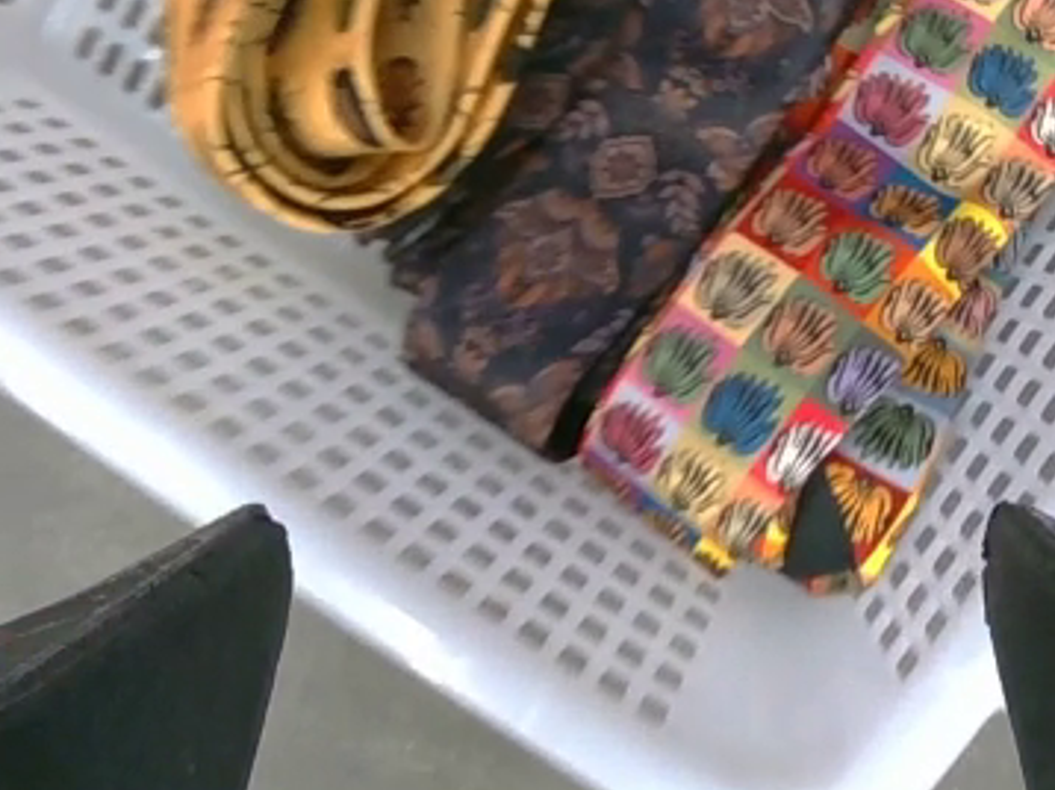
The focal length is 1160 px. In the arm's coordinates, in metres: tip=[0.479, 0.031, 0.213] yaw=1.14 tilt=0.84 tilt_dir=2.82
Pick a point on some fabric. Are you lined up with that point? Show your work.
Fabric: pixel (814, 349)
Where the gripper would land if lowered straight down: (708, 437)
Offset right in the image ≈ 0.026 m
Offset up in the image ≈ 0.021 m
Image right, in the arm's axes = (cos(yaw), sin(yaw)) = (cos(1.14), sin(1.14)) = (0.418, 0.909)
Image up, in the arm's axes = (-sin(yaw), cos(yaw)) = (-0.909, 0.418)
Move = offset right × image right + offset up × image up = 0.026 × (0.418, 0.909) + 0.021 × (-0.909, 0.418) = (-0.008, 0.032) m
Target = tip + move = (0.479, 0.031) + (-0.008, 0.032) = (0.471, 0.063) m
Distance to move = √((-0.008)² + 0.032²) = 0.033 m
Lined up (within 0.02 m)? 0.033 ≥ 0.02, so no
